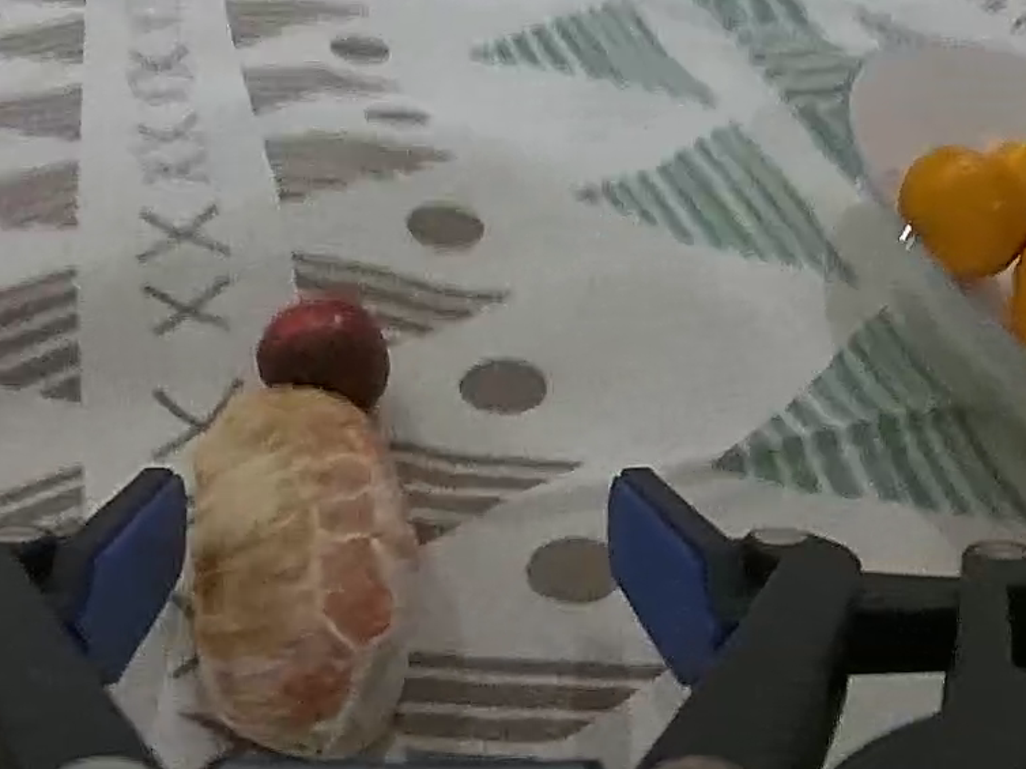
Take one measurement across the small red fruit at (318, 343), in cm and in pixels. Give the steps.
Actual size: about 2.4 cm
Edges: (265, 330), (388, 361)
Size in pixels = sqrt((388 - 265)^2 + (361 - 330)^2) = 127 px
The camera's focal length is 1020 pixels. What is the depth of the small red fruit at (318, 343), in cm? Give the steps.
Depth = focal length * actual size / size in pixels = 1020 * 2.4 / 127 = 19.3 cm
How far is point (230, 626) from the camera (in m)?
0.15
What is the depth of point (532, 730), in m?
0.15
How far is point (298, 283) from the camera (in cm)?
21.8
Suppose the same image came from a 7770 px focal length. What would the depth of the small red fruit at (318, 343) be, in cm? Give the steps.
Depth = focal length * actual size / size in pixels = 7770 * 2.4 / 127 = 146.8 cm
